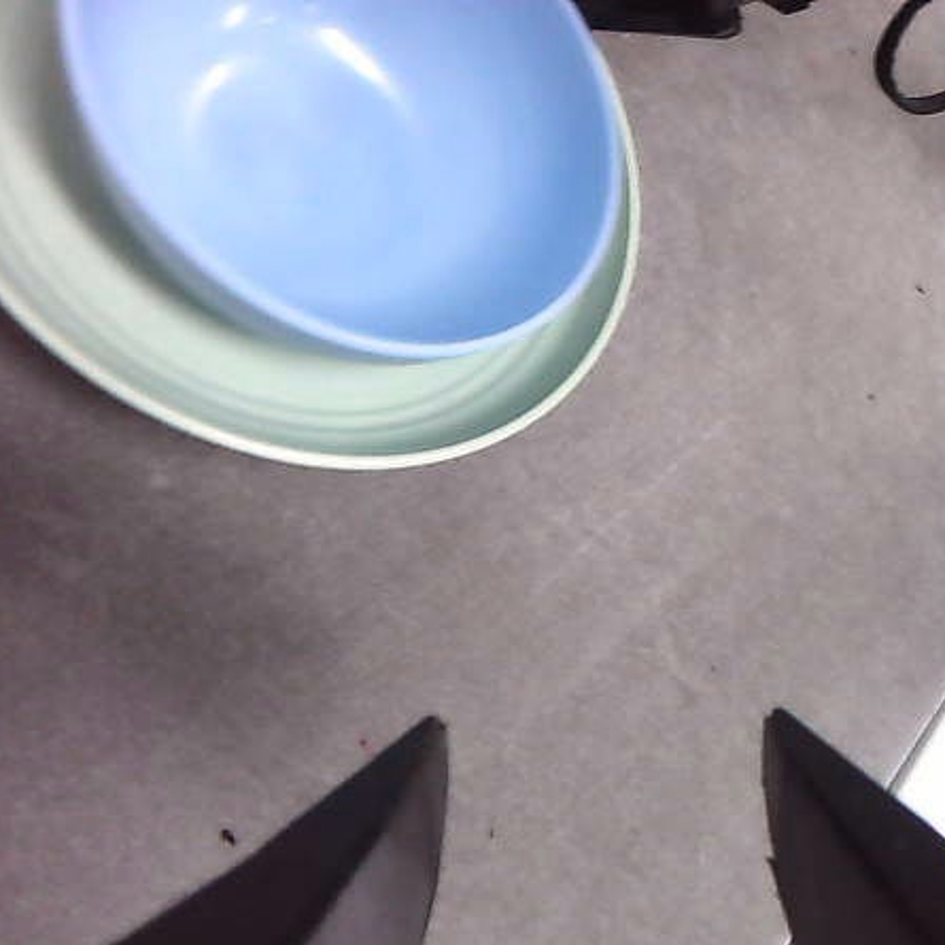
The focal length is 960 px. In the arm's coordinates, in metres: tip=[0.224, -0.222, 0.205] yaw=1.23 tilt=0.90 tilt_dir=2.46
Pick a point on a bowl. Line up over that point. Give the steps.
Bowl: at (340, 149)
Where the gripper would land: (362, 891)
Offset right in the picture ≈ -0.040 m
Offset up in the picture ≈ 0.233 m
Picture right, in the arm's axes = (cos(yaw), sin(yaw)) = (cos(1.23), sin(1.23)) = (0.334, 0.942)
Picture up, in the arm's axes = (-sin(yaw), cos(yaw)) = (-0.942, 0.334)
Move = offset right * picture right + offset up * picture up = -0.040 * (0.334, 0.942) + 0.233 * (-0.942, 0.334) = (-0.233, 0.040) m
New position = tip + move = (0.224, -0.222) + (-0.233, 0.040) = (-0.009, -0.182) m
Length of the move = sqrt((-0.233)^2 + 0.040^2) = 0.236 m
Lined up already (within 0.02 m)? 0.236 >= 0.02, so no
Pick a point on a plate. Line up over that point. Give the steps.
Plate: at (298, 391)
Where the gripper would land: (362, 891)
Offset right in the picture ≈ -0.041 m
Offset up in the picture ≈ 0.138 m
Picture right, in the arm's axes = (cos(yaw), sin(yaw)) = (cos(1.23), sin(1.23)) = (0.334, 0.942)
Picture up, in the arm's axes = (-sin(yaw), cos(yaw)) = (-0.942, 0.334)
Move = offset right * picture right + offset up * picture up = -0.041 * (0.334, 0.942) + 0.138 * (-0.942, 0.334) = (-0.144, 0.007) m
New position = tip + move = (0.224, -0.222) + (-0.144, 0.007) = (0.080, -0.215) m
Length of the move = sqrt((-0.144)^2 + 0.007^2) = 0.144 m
Lined up already (within 0.02 m)? 0.144 >= 0.02, so no
